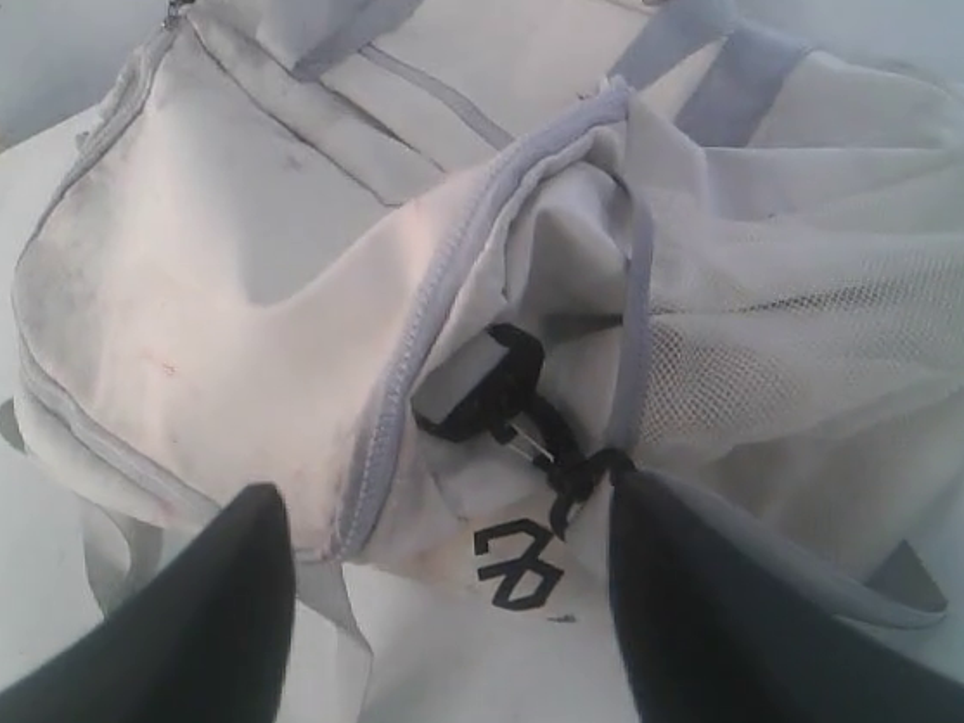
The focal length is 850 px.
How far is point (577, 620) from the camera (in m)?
0.338
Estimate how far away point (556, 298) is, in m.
0.286
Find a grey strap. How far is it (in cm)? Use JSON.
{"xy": [732, 99], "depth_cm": 39.1}
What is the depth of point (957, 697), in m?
0.066
